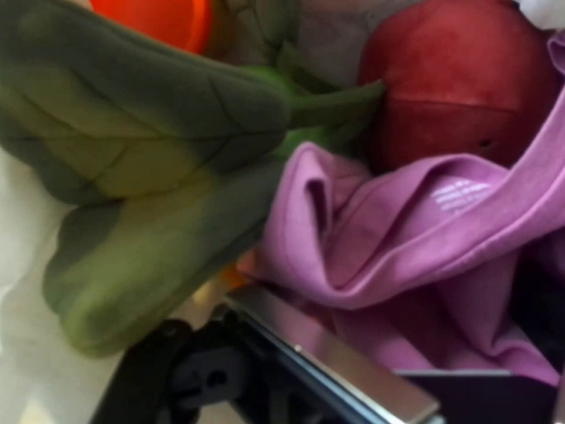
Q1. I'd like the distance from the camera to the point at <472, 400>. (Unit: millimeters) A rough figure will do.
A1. It's roughly 83 mm from the lens.

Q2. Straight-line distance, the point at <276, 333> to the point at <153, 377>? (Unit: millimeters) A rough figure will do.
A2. About 26 mm.

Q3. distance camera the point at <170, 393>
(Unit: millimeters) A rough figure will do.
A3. The point at <170, 393> sits about 84 mm away.

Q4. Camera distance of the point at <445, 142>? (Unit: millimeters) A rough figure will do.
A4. Its depth is about 142 mm.

